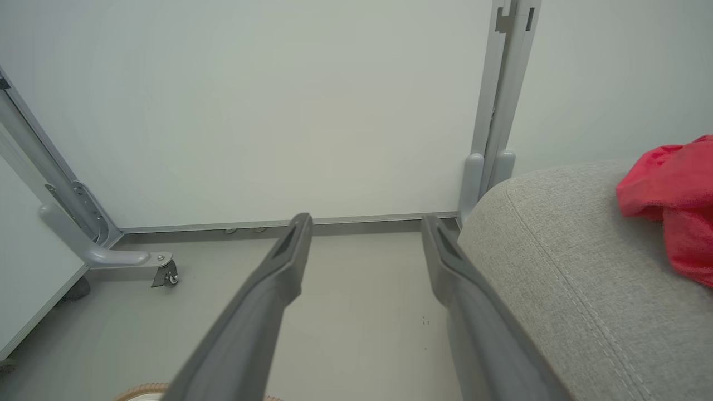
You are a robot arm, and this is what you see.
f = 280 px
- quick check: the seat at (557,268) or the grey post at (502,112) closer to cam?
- the seat
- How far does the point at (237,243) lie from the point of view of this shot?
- about 778 millimetres
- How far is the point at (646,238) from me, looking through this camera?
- about 211 millimetres
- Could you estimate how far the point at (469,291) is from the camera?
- about 74 millimetres
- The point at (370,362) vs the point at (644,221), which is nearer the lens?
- the point at (644,221)
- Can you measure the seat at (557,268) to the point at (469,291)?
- about 213 millimetres
